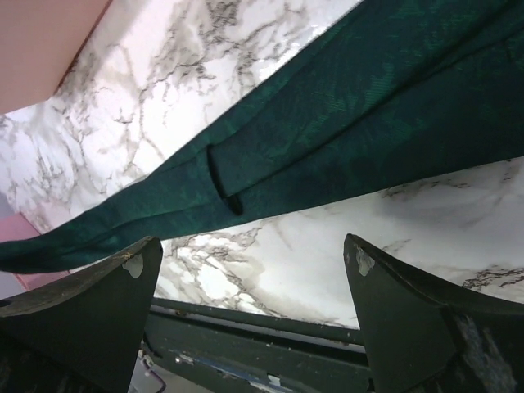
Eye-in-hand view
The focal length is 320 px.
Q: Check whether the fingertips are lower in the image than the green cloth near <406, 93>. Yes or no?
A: yes
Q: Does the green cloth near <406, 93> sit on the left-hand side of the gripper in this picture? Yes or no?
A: no
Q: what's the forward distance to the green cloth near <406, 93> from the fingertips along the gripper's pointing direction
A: 2.5cm
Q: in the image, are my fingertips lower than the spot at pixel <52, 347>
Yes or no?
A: no
